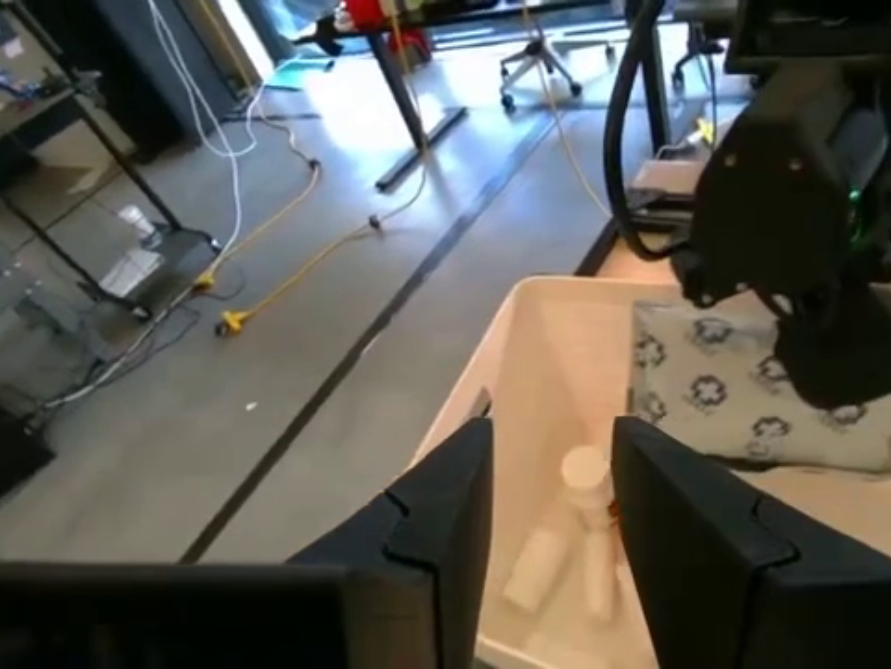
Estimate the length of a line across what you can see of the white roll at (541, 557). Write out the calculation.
Actual size ≈ 7.2 cm
Opposite edges: (518, 605), (554, 532)
Size in pixels = sqrt((554 - 518)^2 + (605 - 532)^2) = 81 px
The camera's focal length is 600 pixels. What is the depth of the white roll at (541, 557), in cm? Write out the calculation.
Distance = focal length * actual size / size in pixels = 600 * 7.2 / 81 = 53.3 cm
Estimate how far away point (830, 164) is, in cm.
23.6
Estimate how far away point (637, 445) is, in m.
0.09
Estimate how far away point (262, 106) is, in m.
4.26
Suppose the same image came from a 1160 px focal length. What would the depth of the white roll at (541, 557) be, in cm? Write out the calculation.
Distance = focal length * actual size / size in pixels = 1160 * 7.2 / 81 = 103.1 cm
